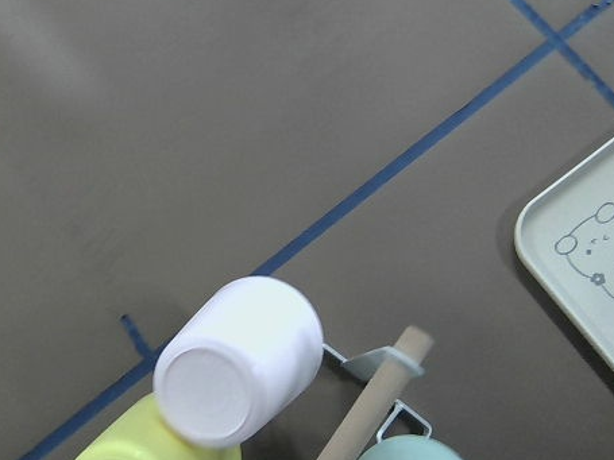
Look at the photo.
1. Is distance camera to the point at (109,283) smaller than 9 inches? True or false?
false
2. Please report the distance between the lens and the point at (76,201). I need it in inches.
Somewhere near 18.0 inches.
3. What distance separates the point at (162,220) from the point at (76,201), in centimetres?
Looks like 6.6 centimetres.
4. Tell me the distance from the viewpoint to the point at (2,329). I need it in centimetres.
Around 42.9 centimetres.
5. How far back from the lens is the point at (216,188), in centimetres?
Estimated at 46.8 centimetres.
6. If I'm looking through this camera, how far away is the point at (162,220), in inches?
Approximately 18.0 inches.
